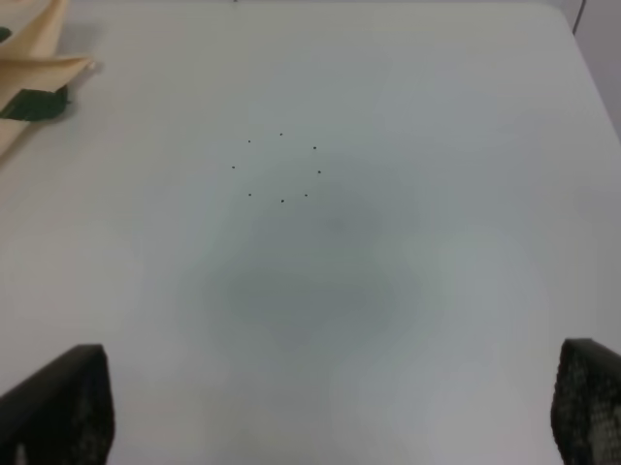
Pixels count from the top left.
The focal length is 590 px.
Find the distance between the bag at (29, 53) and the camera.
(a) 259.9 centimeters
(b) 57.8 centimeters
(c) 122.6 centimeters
(b)

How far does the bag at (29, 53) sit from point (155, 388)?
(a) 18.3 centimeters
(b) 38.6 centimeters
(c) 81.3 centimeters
(b)

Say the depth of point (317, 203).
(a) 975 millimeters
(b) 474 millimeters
(b)

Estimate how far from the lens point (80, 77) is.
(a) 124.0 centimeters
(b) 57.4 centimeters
(b)

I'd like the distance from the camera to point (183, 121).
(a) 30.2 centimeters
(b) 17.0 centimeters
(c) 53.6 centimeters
(c)

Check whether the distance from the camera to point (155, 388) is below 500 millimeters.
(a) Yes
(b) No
(a)

